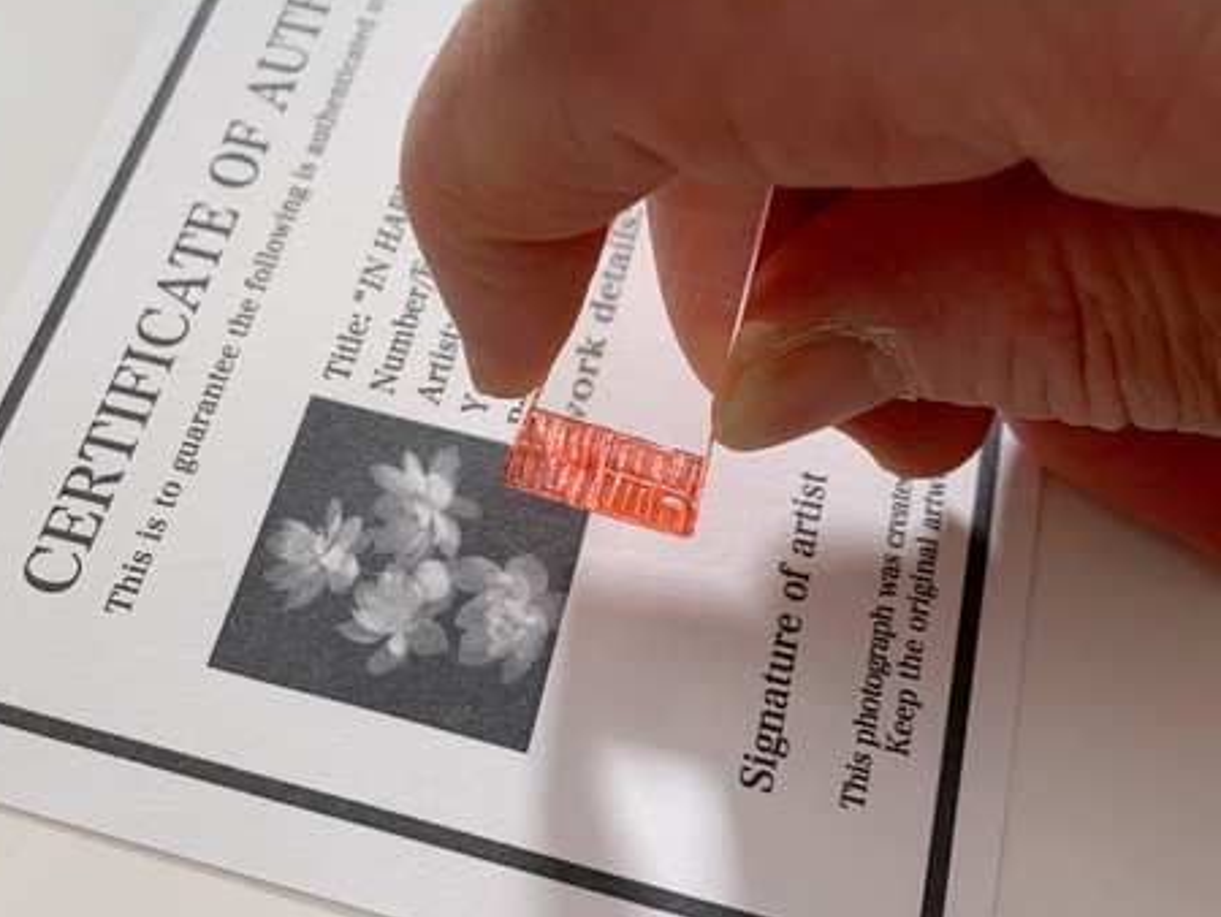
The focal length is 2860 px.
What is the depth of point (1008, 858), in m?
0.246
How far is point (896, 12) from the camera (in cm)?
21.4
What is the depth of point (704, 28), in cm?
21.8
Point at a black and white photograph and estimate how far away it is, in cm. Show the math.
Position in the image: (405, 579)
Opposite edges: (267, 511), (552, 649)
Size in pixels = √((552 − 267)² + (649 − 511)²) = 317 px
Actual size ≈ 2.9 cm
Distance from the camera = focal length × actual size / size in pixels = 2860 × 2.9 / 317 = 26.2 cm
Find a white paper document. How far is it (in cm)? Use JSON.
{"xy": [367, 535], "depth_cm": 26.4}
